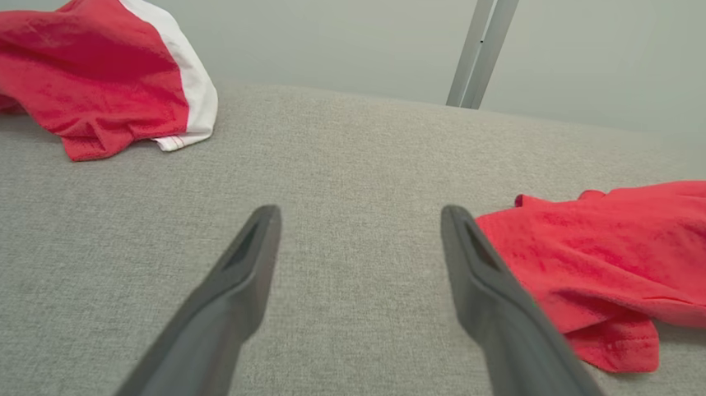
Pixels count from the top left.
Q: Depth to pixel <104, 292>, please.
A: I'd estimate 20.6 cm.
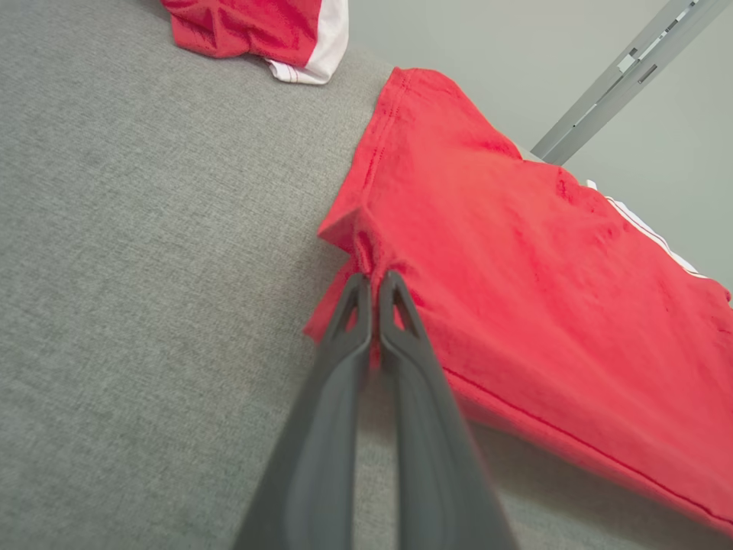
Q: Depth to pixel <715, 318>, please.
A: I'd estimate 31.2 cm.
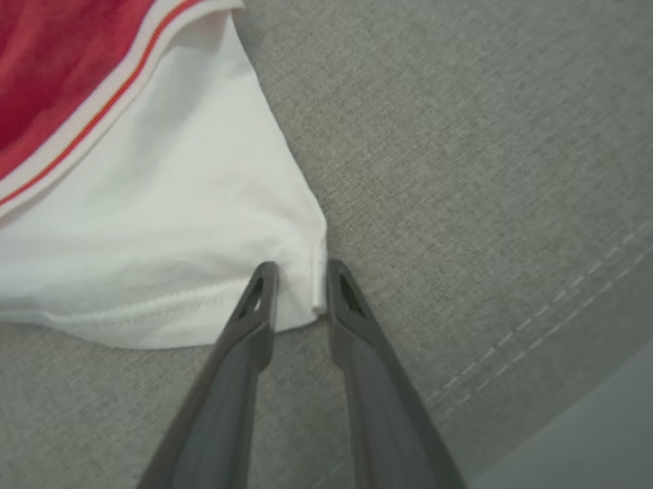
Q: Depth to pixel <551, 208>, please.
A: I'd estimate 10.0 cm.
